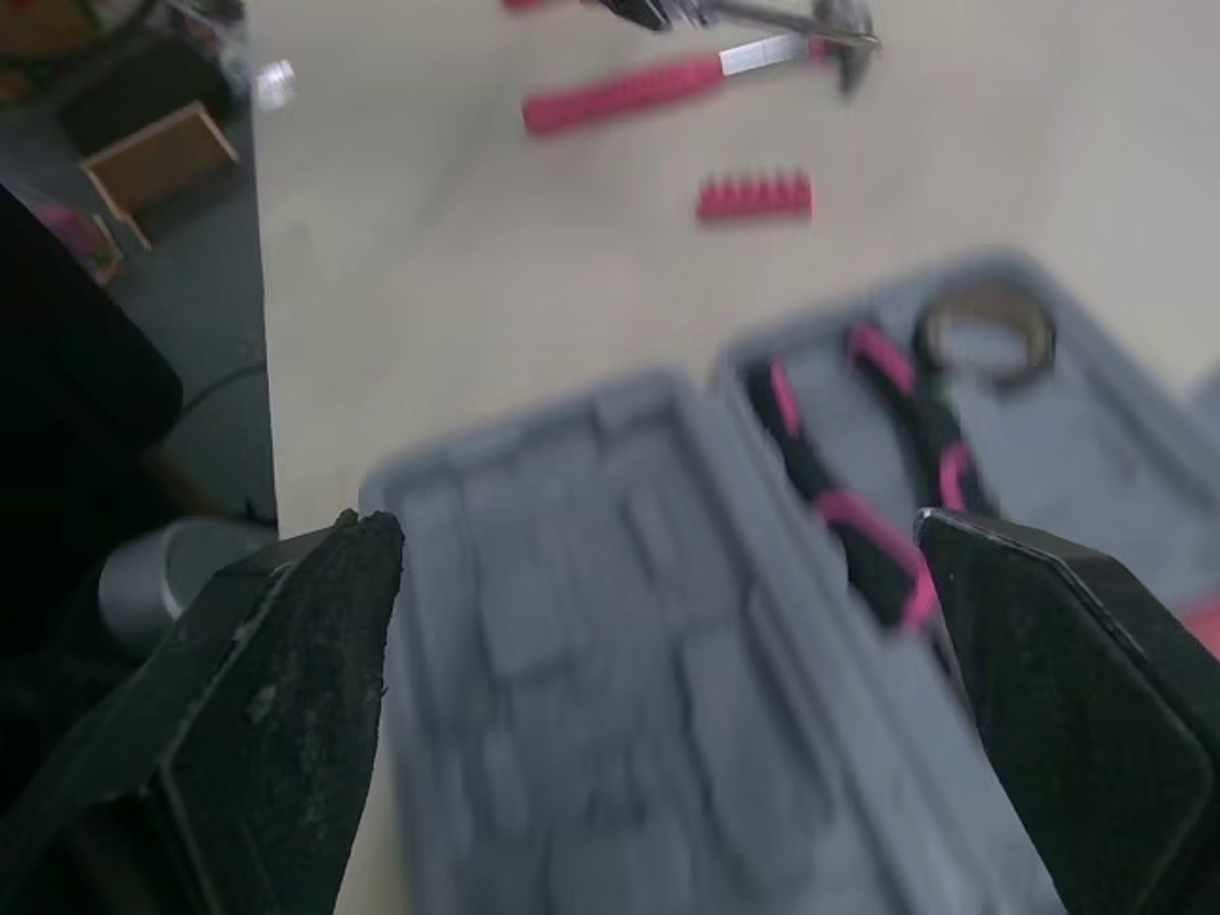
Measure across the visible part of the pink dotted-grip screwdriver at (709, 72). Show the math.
True size ~ 15.5 cm
Endpoints: (525, 118), (823, 45)
Size in pixels = sqrt((823 - 525)**2 + (118 - 45)**2) = 307 px
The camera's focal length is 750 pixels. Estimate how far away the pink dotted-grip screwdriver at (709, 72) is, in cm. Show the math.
Distance = focal length * true size / size in pixels = 750 * 15.5 / 307 = 37.9 cm
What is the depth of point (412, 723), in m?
0.22
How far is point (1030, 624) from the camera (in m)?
0.07
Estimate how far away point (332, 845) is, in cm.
7.0
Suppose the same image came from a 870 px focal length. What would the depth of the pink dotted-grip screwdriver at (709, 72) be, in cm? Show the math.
Distance = focal length * true size / size in pixels = 870 * 15.5 / 307 = 43.9 cm
